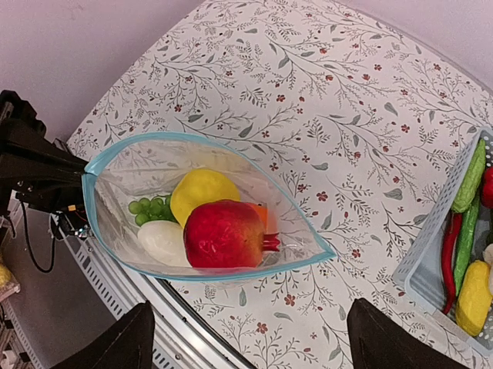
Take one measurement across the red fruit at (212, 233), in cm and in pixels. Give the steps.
True span ≈ 6.8 cm
Opposite edges: (183, 235), (264, 232)
Span in the image = √((264 − 183)² + (235 − 232)²) = 81 px
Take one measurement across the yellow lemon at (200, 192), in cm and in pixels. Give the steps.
True span ≈ 6.9 cm
Opposite edges: (170, 207), (229, 179)
Span in the image = √((229 − 170)² + (207 − 179)²) = 65 px
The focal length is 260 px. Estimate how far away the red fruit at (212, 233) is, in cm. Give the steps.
Depth = focal length × true span / span in the image = 260 × 6.8 / 81 = 21.8 cm
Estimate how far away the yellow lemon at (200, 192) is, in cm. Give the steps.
Depth = focal length × true span / span in the image = 260 × 6.9 / 65 = 27.6 cm
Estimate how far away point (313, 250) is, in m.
0.176
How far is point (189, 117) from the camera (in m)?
0.498
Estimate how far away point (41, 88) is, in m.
0.464
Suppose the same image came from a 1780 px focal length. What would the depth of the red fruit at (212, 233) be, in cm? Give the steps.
Depth = focal length × true span / span in the image = 1780 × 6.8 / 81 = 149.4 cm
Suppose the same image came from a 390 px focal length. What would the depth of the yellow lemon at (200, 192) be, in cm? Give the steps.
Depth = focal length × true span / span in the image = 390 × 6.9 / 65 = 41.4 cm
